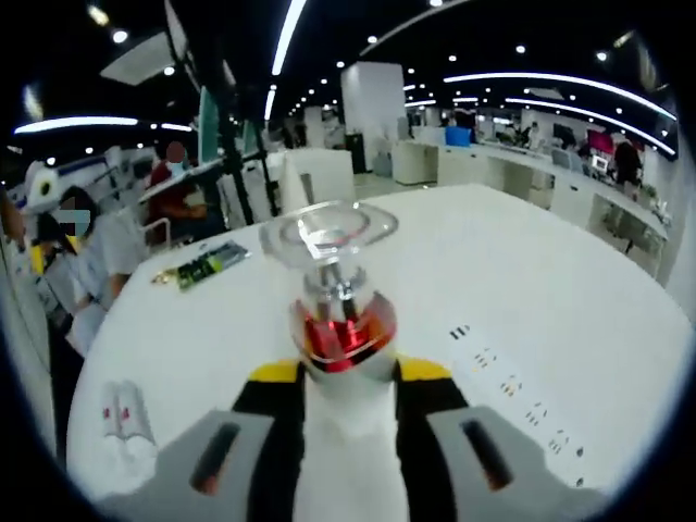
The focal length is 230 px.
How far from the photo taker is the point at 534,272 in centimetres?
27.0

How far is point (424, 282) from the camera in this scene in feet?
0.95

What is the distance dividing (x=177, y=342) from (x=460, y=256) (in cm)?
43.5

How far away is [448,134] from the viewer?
89.83 inches

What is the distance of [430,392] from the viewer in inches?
2.93

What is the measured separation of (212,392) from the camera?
16.8cm

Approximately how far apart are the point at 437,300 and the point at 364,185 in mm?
3492

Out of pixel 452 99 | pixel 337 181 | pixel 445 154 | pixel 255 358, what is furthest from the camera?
pixel 452 99

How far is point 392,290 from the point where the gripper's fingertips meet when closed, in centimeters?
16.3

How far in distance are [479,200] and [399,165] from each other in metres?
3.08

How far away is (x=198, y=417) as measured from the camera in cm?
14.1

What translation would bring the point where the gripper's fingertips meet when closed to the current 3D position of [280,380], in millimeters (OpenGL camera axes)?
(-41, 4, 44)

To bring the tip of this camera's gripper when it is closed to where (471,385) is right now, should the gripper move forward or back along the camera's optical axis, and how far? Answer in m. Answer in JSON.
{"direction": "forward", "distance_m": 0.029}

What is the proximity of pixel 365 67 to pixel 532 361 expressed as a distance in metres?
4.94

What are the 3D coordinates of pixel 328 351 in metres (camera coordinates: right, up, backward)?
(-0.008, -0.034, -0.079)

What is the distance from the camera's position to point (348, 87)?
3.71 metres

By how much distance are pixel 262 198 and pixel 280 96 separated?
4159mm

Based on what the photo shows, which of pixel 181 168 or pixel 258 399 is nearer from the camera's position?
pixel 258 399

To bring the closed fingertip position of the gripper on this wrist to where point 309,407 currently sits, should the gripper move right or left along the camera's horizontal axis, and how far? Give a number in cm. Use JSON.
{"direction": "left", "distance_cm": 4.5}

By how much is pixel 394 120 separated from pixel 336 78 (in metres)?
1.94

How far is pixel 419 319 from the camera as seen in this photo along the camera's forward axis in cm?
23.6

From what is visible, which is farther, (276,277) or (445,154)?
(445,154)

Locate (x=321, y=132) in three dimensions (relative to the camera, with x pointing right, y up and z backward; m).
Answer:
(-0.651, 2.927, -4.669)

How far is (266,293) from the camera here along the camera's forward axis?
11.98 inches

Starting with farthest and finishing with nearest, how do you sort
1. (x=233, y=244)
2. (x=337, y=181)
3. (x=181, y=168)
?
(x=337, y=181) → (x=181, y=168) → (x=233, y=244)

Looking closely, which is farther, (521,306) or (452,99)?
(452,99)

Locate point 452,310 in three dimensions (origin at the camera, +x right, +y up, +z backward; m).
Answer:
(0.120, -0.060, -0.240)
